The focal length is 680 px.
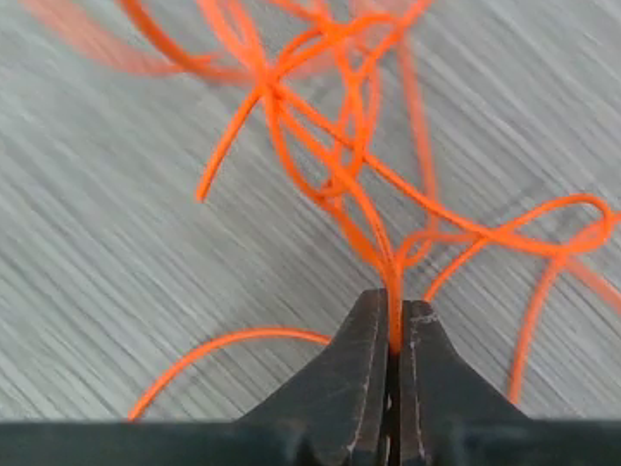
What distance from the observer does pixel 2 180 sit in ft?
0.568

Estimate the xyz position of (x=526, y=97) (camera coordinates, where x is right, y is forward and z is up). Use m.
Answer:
(0.058, 0.176, 0.037)

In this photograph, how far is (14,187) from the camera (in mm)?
173

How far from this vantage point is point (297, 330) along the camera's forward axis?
169 millimetres

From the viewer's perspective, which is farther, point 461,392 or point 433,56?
point 433,56

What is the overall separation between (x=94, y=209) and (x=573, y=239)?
0.122m

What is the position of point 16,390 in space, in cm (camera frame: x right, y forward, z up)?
(-6.8, 16.7, -3.7)

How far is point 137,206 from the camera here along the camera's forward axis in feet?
0.566

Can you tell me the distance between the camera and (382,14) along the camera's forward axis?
179 millimetres

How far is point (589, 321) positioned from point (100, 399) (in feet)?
0.403

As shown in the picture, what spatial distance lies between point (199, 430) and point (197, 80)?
0.151m

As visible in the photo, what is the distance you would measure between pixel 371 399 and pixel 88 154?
113mm

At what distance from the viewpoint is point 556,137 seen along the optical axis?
0.175m

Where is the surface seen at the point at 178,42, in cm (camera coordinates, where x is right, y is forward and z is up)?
(-3.3, 17.8, 4.8)

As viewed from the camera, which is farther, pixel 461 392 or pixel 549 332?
pixel 549 332

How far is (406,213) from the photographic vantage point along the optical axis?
0.173 m

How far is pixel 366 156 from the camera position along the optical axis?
0.569ft

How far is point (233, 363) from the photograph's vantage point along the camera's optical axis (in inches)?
6.62

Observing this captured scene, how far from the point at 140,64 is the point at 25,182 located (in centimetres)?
4.0

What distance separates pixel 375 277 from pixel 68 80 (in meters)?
0.090

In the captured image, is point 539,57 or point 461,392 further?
point 539,57
